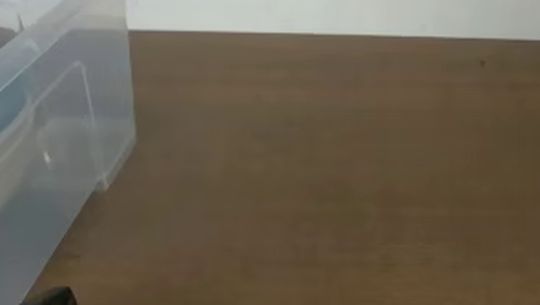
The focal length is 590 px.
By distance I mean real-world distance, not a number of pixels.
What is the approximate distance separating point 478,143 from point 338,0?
0.237 m

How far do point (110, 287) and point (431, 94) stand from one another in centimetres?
30.1

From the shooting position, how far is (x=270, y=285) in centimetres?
33.7

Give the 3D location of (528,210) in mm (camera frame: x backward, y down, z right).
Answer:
(-368, 39, 168)

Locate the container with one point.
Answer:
[6,88]

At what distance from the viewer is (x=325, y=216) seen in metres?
0.382

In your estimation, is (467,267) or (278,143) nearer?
(467,267)

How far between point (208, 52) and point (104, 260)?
28.5 cm

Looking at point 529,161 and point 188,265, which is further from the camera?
point 529,161

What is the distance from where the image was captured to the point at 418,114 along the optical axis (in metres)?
0.478

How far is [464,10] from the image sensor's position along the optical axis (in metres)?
0.578

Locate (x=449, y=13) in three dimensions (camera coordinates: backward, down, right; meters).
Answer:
(-0.584, -0.143, 0.186)

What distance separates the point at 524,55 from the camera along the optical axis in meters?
0.556

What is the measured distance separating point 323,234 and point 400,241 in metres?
0.047

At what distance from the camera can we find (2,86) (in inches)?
10.17

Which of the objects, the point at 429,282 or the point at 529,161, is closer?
the point at 429,282

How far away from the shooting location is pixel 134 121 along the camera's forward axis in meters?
0.457

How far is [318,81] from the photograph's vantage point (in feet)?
1.753
